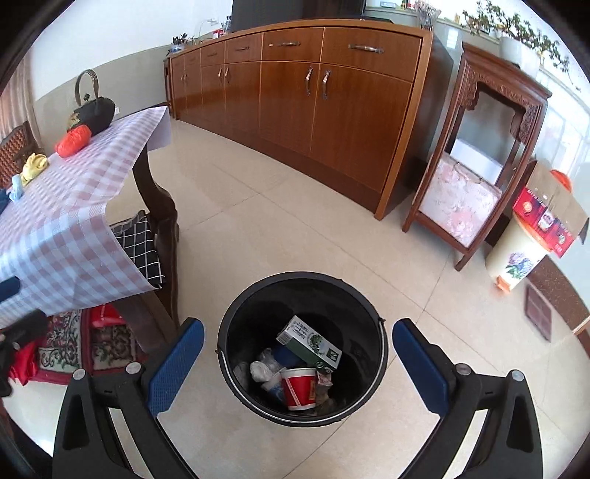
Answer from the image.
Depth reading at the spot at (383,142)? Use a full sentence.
Looking through the camera, the spot at (383,142) is about 27.0 inches away.

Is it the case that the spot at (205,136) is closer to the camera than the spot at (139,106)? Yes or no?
yes

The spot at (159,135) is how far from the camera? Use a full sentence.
The spot at (159,135) lies at roughly 19.6 inches from the camera.

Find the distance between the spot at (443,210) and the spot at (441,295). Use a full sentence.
Measured in 3D, the distance from the spot at (443,210) to the spot at (441,295) is 12.1 inches.

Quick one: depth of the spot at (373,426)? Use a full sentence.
The spot at (373,426) sits 15.3 inches from the camera.

